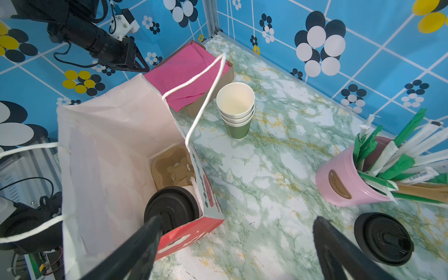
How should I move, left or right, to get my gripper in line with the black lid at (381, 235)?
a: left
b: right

b

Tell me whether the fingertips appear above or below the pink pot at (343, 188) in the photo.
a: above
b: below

b

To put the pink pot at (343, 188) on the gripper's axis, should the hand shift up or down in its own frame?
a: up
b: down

b

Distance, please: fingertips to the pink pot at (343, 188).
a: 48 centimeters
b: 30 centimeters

b

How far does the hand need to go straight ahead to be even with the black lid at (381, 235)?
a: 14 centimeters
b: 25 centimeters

a

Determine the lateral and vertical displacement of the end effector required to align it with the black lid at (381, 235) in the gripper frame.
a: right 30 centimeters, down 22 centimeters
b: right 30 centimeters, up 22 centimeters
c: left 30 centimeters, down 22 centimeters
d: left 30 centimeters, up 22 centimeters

a

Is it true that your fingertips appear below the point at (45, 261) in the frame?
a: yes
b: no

b

